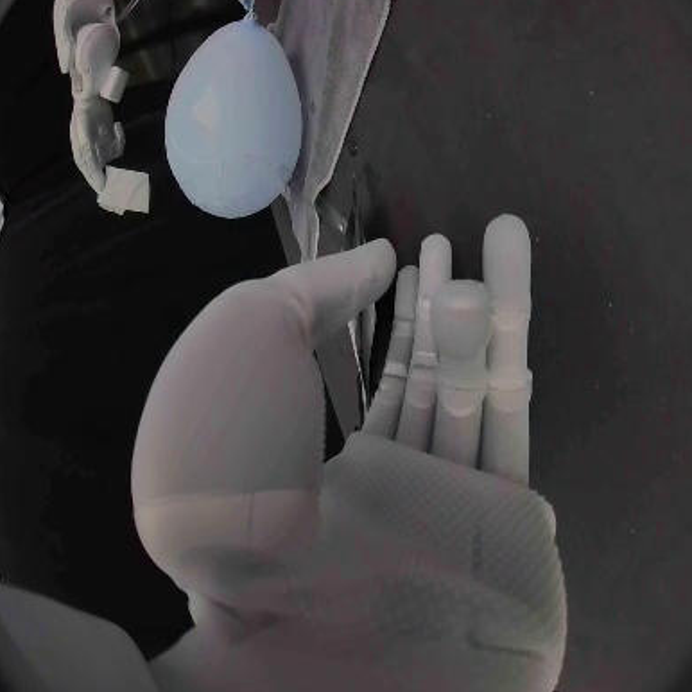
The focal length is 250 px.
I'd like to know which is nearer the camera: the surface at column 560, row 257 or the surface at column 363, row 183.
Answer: surface at column 560, row 257
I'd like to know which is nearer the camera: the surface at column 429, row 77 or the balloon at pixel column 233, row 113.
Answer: surface at column 429, row 77
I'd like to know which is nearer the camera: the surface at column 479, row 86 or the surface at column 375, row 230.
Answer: surface at column 479, row 86
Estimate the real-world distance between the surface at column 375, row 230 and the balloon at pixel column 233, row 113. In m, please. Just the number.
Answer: 0.166
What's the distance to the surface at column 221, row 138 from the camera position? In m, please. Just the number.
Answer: 0.183
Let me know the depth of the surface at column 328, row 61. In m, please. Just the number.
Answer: 0.165
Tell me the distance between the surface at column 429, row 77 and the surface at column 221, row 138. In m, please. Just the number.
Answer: 0.192
